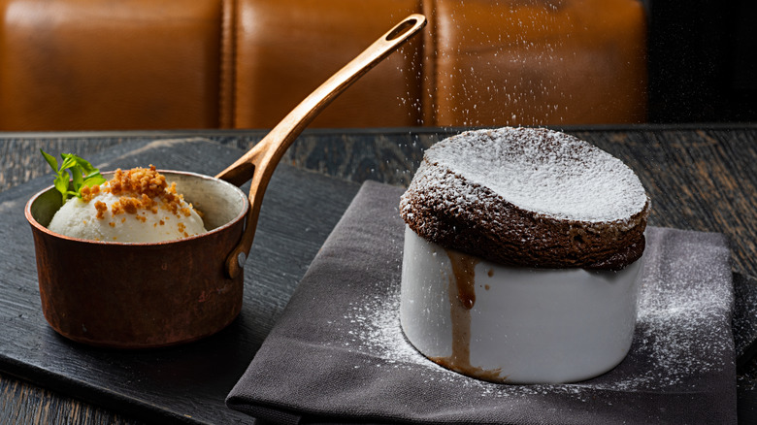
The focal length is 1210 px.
A gripper closing on the mint leaf garnish needs an opening of about 1.9 cm.
The span of the copper saucepan along its longest direction is 18.1 cm.
The true width of the copper saucepan is 8.5 cm.
